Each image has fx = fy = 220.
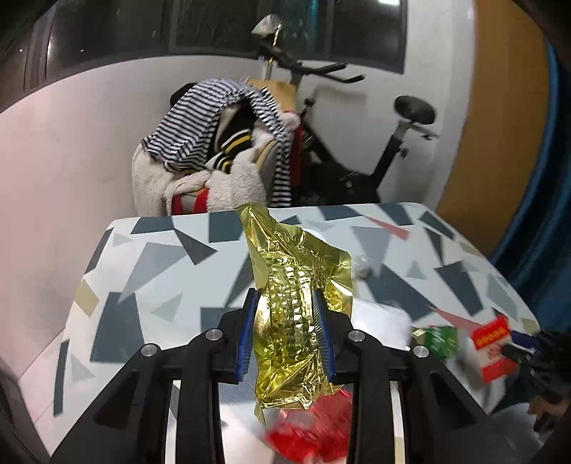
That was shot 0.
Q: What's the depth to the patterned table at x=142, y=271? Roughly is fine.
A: 14 inches
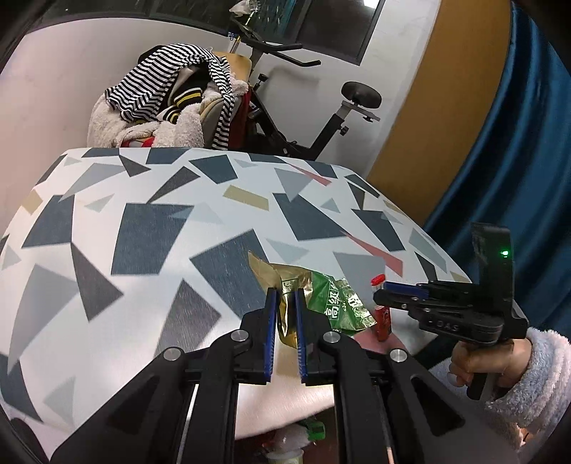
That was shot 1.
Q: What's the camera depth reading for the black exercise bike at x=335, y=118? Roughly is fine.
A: 37 inches
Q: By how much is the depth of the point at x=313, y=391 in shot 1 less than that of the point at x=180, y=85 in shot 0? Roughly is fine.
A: 24 inches
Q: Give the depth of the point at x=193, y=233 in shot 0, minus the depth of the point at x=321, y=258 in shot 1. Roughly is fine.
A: 4 inches
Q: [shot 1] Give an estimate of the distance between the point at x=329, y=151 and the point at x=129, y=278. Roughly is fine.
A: 52 inches
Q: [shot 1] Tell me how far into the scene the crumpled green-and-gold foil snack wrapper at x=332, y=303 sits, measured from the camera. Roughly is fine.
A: 6 inches
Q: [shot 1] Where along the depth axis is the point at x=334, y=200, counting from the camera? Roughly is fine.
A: 20 inches
